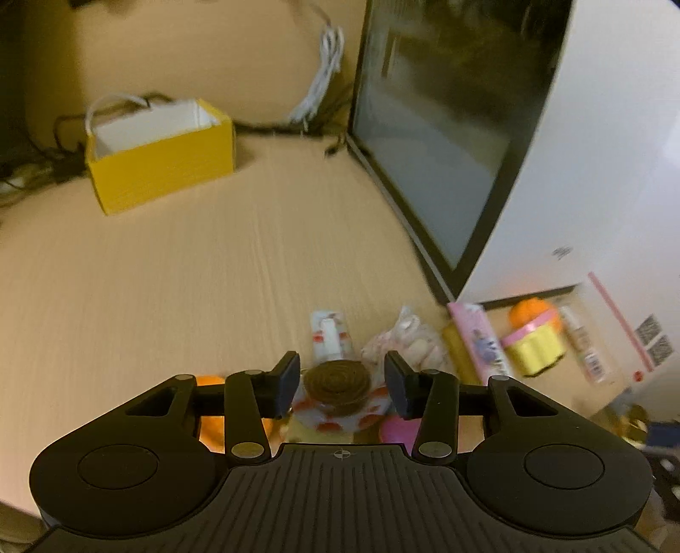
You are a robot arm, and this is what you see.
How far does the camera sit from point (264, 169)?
around 427 millimetres
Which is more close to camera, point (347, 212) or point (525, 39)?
point (525, 39)
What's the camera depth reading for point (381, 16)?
around 314 millimetres
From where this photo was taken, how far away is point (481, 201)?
around 208 millimetres
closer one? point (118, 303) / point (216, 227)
point (118, 303)
